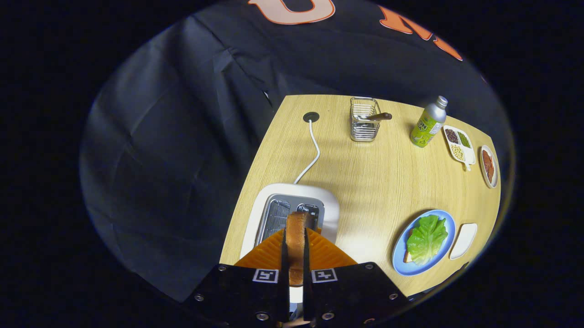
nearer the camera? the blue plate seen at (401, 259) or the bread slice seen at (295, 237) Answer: The bread slice
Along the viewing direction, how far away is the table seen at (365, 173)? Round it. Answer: 35 centimetres
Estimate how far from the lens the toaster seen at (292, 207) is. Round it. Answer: 20 centimetres
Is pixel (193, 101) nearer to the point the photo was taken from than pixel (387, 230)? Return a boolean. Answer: False
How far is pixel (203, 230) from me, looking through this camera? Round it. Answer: 60 centimetres
